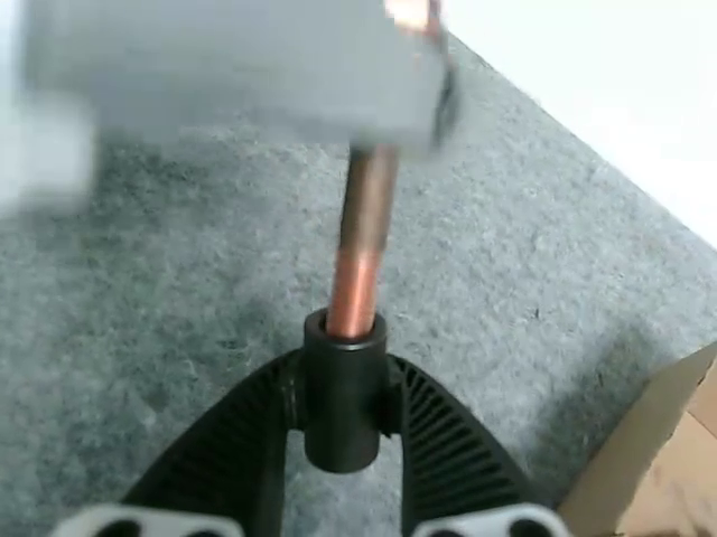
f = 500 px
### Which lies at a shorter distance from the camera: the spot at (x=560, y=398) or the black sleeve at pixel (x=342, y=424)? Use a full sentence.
Between the spot at (x=560, y=398) and the black sleeve at pixel (x=342, y=424), the one closer to the camera is the black sleeve at pixel (x=342, y=424).

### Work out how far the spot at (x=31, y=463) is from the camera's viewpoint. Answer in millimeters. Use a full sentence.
The range from the camera to the spot at (x=31, y=463) is 151 mm.

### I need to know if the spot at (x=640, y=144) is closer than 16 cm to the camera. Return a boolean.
False

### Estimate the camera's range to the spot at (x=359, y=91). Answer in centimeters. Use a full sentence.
The spot at (x=359, y=91) has a depth from the camera of 7.6 cm.

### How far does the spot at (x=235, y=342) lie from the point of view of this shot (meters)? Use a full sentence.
Seen from the camera, the spot at (x=235, y=342) lies at a depth of 0.198 m.

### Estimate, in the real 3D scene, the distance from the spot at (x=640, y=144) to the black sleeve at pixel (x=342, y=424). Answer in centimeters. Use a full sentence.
Taking depth into account, the spot at (x=640, y=144) and the black sleeve at pixel (x=342, y=424) are 38.2 cm apart.

